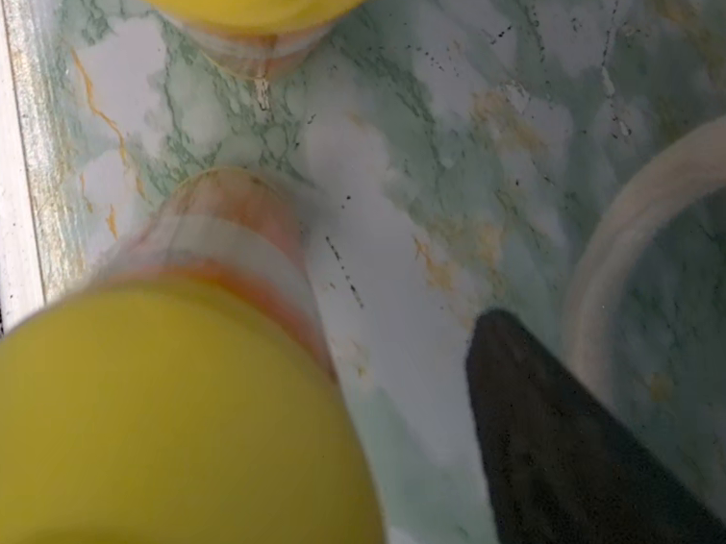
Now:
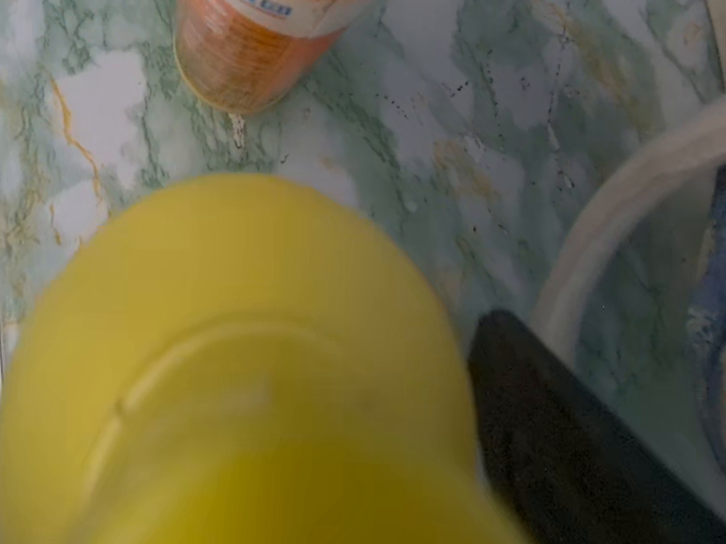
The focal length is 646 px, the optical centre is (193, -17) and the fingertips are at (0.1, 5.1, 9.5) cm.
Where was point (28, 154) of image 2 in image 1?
[55, 126]
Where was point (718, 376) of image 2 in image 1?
out of view
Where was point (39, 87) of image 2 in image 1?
[61, 60]
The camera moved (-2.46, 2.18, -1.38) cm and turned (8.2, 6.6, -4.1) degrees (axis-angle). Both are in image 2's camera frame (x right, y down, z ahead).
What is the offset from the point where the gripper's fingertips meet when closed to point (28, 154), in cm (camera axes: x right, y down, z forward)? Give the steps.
In image 1: (55, 126)
Lens distortion: small
Corrected for the turn = (55, 126) rotated by (-8.2, -6.6, 4.1) degrees = (-47, 220)
Shift in x = -47 - 28 = -75 px
Pixels from centre = -47 - 193 = -240 px
Depth = (focal length * move right - pixels from centre * move ahead) / shift = (646 * (-2.46) - (-240) * (-1.38)) / (-75) = (-1589.16 - 331.2) / (-75) = -1920.36 / (-75) = 25.6 cm
Right of the camera ~ -6.6 cm
Down from the camera ~ 6.3 cm
From the fingertips = (right, down, depth) - fingertips = (-6.6, 6.3, 25.6) - (0.1, 5.1, 9.5) = (-6.7, 1.2, 16.1) cm
If I closed now, would that point be between the fingertips? no
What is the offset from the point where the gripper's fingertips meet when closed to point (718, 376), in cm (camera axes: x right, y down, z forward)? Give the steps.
In image 1: out of view, so can't triangulate
Depth by eye ~ 16.4 cm
Right of the camera ~ 13.3 cm
Down from the camera ~ 9.4 cm
From the fingertips = (right, down, depth) - fingertips = (13.3, 9.4, 16.4) - (0.1, 5.1, 9.5) = (13.2, 4.3, 6.9) cm
If I closed now, would that point be between the fingertips? no
